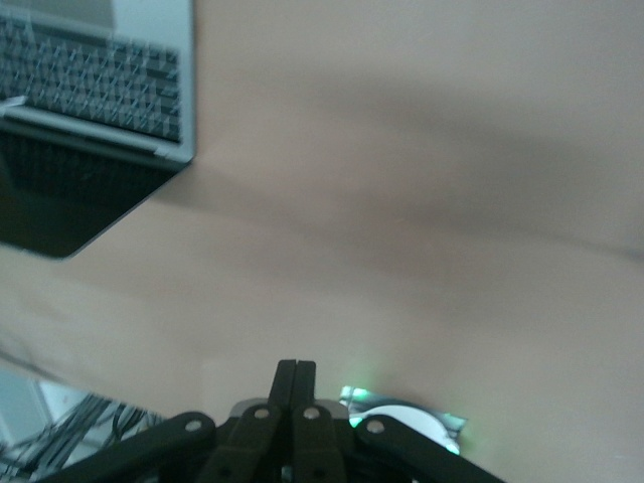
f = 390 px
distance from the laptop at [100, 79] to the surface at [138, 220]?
The distance from the laptop at [100, 79] to the surface at [138, 220] is 185 millimetres.
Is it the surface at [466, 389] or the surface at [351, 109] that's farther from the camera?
Ranking the surface at [466, 389] and the surface at [351, 109] by depth, the farther comes out as the surface at [466, 389].
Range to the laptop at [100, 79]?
The laptop at [100, 79] sits 432 millimetres from the camera.
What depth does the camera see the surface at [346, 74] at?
The range from the camera to the surface at [346, 74] is 385 millimetres.
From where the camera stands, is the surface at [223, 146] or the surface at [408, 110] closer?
In the depth comparison of the surface at [223, 146] and the surface at [408, 110], the closer one is the surface at [408, 110].
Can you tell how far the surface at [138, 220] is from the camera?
Seen from the camera, the surface at [138, 220] lies at a depth of 537 millimetres.
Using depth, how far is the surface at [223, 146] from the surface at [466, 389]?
Straight-line distance, the surface at [223, 146] to the surface at [466, 389]: 480 millimetres.
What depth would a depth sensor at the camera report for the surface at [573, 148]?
From where the picture was taken, the surface at [573, 148] is about 377 millimetres away.
